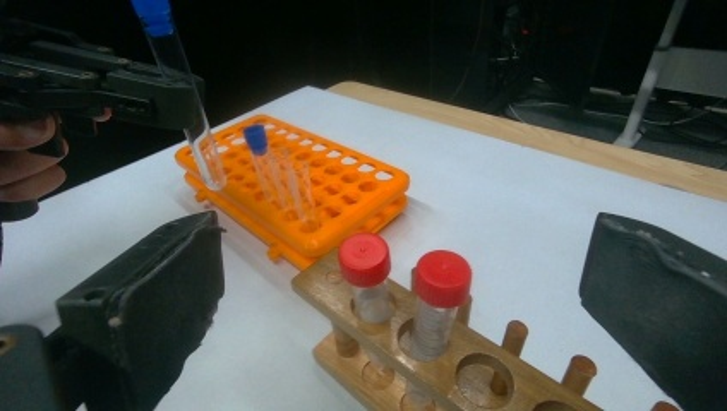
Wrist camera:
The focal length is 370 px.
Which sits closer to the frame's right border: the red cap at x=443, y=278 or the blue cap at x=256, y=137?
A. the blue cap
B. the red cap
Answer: B.
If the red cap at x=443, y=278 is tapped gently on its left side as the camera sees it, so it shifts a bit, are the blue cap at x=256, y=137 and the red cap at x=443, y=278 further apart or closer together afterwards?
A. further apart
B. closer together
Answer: A.
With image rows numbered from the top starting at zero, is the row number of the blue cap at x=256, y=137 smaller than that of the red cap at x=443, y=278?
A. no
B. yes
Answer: B.
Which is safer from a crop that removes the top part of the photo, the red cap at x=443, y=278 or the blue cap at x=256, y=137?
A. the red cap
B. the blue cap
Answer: A.
